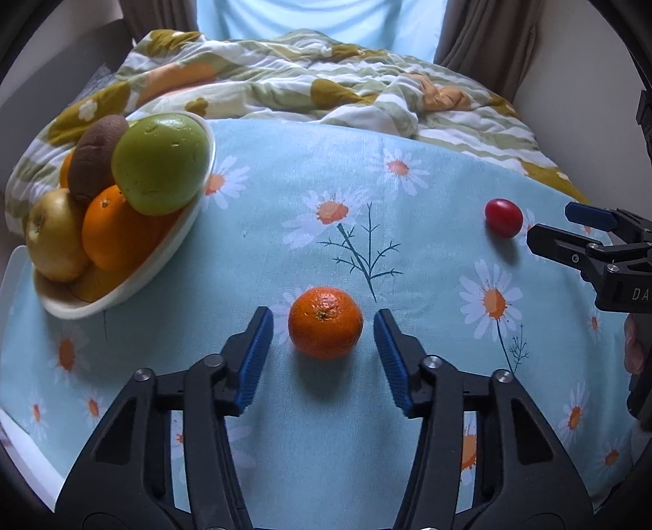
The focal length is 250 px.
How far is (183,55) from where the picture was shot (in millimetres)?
539

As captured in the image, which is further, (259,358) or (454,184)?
(454,184)

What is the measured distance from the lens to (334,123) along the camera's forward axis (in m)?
0.416

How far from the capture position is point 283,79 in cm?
55.5

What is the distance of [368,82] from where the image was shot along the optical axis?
631mm

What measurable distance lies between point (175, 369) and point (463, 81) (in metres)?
1.202

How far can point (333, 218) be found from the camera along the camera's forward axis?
168 millimetres

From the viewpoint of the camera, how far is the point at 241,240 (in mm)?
157

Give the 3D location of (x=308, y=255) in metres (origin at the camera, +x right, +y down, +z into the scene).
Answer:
(-0.010, 0.004, 0.154)

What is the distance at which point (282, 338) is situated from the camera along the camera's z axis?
129 millimetres

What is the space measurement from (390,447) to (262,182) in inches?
7.66

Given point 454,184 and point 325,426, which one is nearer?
point 325,426

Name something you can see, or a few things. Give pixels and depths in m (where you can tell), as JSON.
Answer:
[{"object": "blue daisy tablecloth", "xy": [407, 183], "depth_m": 0.189}, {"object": "cream bowl", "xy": [171, 248], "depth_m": 0.122}, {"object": "small orange", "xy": [324, 328], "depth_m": 0.105}, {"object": "green apple", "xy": [159, 162], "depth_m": 0.090}, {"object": "kiwi", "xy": [95, 157]}]

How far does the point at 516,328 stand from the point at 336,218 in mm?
154

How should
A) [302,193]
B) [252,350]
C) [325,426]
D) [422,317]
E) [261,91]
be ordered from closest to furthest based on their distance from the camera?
[252,350] → [325,426] → [422,317] → [302,193] → [261,91]

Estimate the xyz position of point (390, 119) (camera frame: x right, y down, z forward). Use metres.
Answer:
(0.128, -0.252, 0.431)

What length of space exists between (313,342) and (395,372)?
3.9 cm

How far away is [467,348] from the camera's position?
0.421ft
